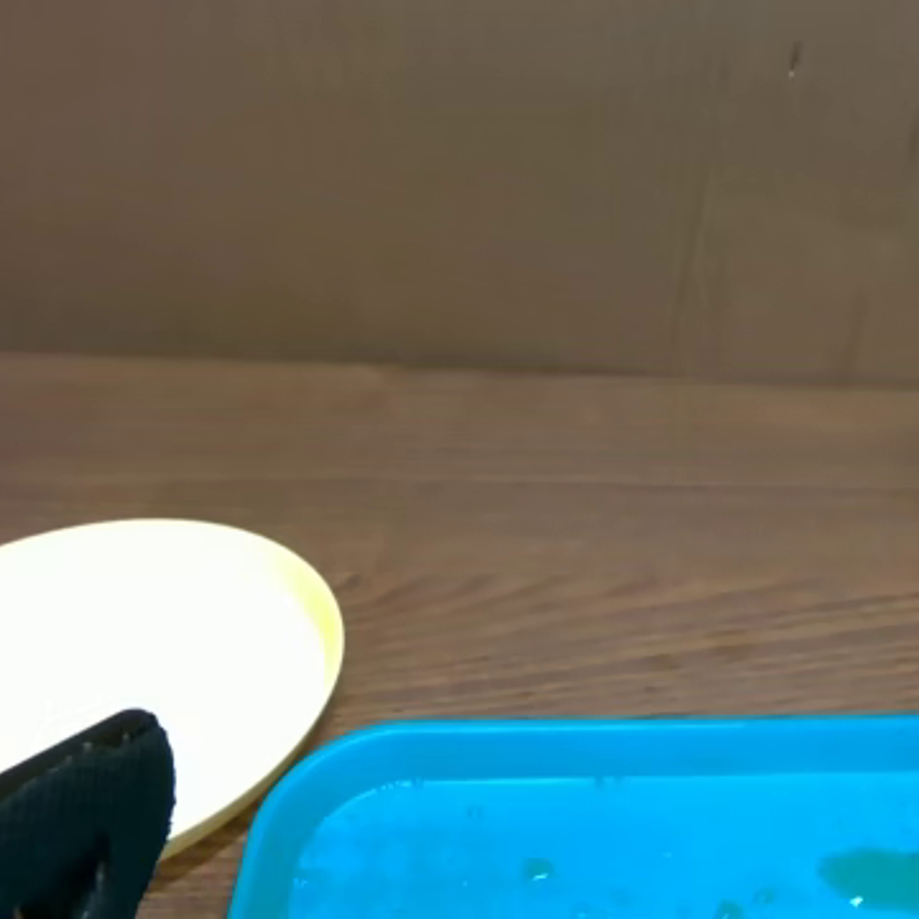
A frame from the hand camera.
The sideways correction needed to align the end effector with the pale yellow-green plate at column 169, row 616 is 173 mm left.
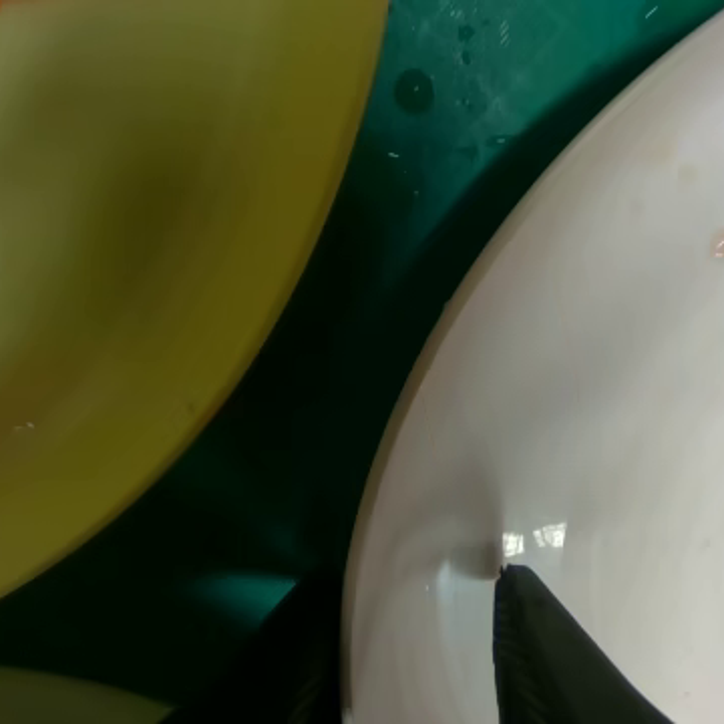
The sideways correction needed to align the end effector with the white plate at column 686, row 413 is 42 mm right.
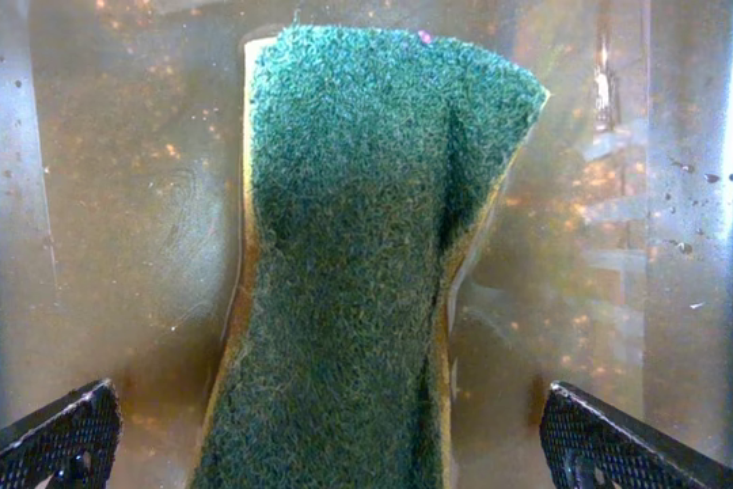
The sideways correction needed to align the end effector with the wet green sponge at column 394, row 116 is 12 mm right.
